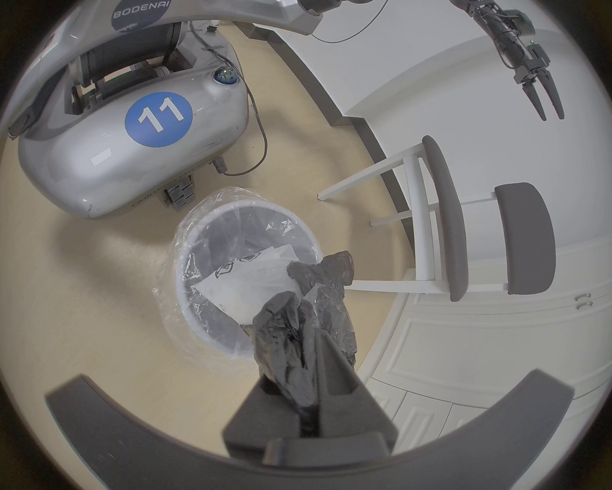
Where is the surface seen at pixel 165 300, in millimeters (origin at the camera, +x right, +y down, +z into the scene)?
(-173, 67, 160)

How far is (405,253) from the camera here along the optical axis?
3.558 feet

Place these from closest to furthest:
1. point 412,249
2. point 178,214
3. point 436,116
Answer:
point 178,214 → point 436,116 → point 412,249

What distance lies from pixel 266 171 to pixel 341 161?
1.488 ft

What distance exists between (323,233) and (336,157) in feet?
1.404

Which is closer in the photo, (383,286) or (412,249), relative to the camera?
(383,286)

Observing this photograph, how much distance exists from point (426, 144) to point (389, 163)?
0.115 m

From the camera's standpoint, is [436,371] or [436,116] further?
[436,116]

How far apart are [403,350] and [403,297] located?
1.135ft

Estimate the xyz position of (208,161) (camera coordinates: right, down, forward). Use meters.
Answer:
(-0.174, -0.149, 0.249)

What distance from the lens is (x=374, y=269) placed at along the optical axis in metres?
0.813

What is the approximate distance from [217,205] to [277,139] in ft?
1.675

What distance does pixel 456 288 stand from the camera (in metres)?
0.222

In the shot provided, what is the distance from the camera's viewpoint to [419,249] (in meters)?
0.304

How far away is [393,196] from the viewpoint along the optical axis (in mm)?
1060

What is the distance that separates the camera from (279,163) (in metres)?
0.558

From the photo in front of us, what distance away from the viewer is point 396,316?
0.798 meters

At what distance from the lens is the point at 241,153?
18.68 inches

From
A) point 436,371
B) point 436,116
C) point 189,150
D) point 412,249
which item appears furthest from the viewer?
point 412,249

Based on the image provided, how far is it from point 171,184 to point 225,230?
129 mm

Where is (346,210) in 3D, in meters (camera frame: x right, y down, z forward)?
(0.186, -0.164, 0.741)

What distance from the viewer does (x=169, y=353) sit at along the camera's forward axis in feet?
0.929

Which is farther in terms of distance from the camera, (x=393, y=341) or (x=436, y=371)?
(x=393, y=341)
